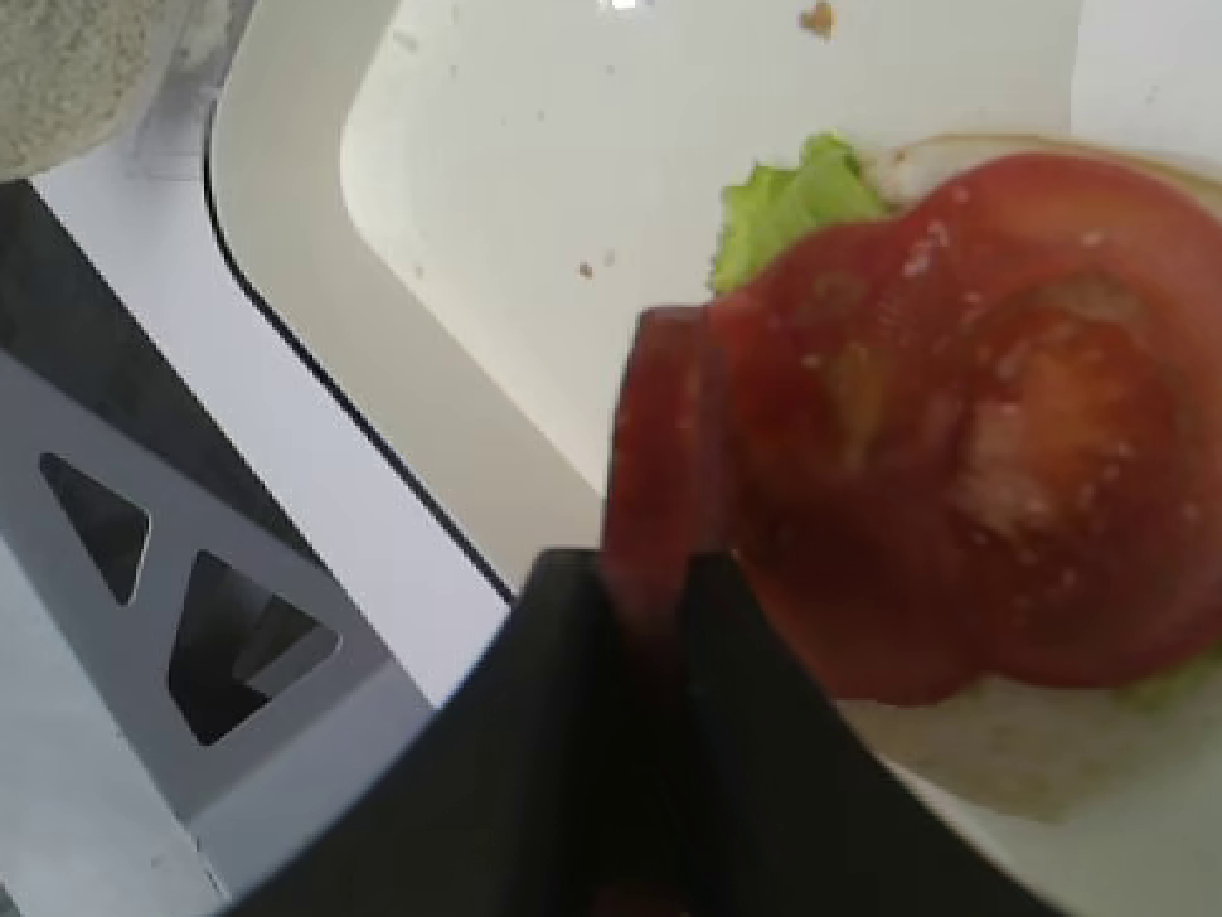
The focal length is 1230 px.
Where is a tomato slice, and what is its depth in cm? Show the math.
Location: (1024, 416)
Edges: (986, 164), (1048, 684)
Span in pixels = sqrt((1048 - 986)^2 + (684 - 164)^2) = 524 px
Physical span ≈ 6.3 cm
Depth = focal length * physical span / span in pixels = 1230 * 6.3 / 524 = 14.8 cm
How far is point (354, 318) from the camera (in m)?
0.228
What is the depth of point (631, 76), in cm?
20.2
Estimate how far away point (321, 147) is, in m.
0.242
